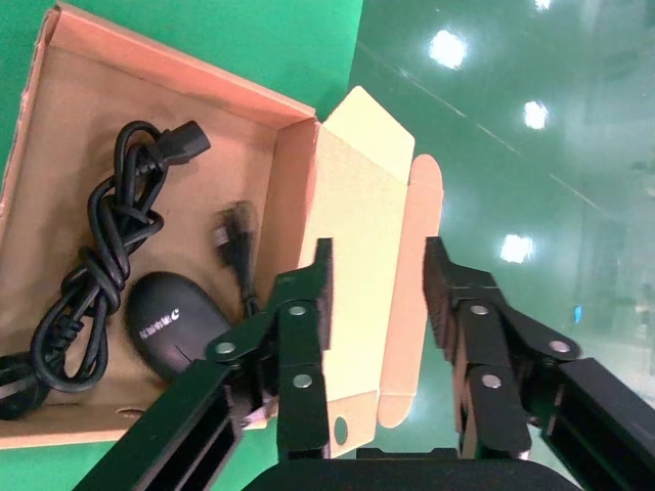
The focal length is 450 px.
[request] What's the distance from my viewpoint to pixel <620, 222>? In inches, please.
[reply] 95.6 inches
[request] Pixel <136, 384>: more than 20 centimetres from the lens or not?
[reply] yes
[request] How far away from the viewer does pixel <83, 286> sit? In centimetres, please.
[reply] 29.1 centimetres
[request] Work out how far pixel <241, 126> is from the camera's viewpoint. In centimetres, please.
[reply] 37.1 centimetres
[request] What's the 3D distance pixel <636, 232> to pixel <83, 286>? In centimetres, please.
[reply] 301.9 centimetres
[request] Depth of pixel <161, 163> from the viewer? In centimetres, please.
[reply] 32.0 centimetres
